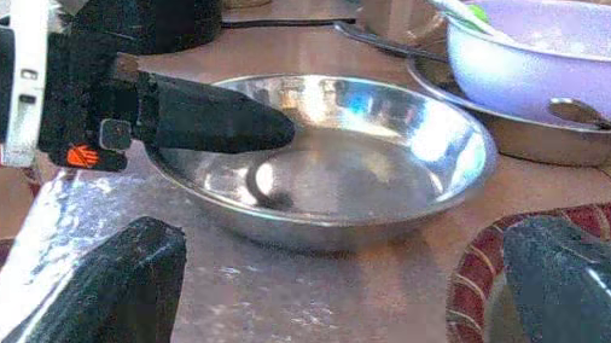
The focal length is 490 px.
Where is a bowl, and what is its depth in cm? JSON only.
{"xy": [384, 156], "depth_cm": 26.7}
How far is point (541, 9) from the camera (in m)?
0.336
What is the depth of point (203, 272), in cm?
19.2
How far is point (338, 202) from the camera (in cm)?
23.5
